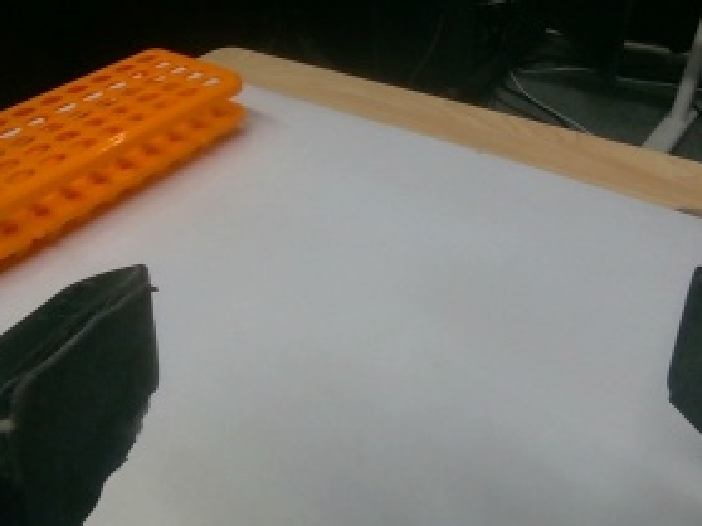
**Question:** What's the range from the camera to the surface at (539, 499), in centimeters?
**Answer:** Approximately 21.6 centimeters

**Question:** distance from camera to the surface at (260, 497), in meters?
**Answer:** Approximately 0.228 meters

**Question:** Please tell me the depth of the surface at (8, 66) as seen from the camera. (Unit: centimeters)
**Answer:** Approximately 89.9 centimeters

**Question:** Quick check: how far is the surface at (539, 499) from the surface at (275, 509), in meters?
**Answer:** Approximately 0.106 meters

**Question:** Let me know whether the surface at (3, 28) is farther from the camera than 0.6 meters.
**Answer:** Yes

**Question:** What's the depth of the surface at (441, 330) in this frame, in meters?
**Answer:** Approximately 0.284 meters

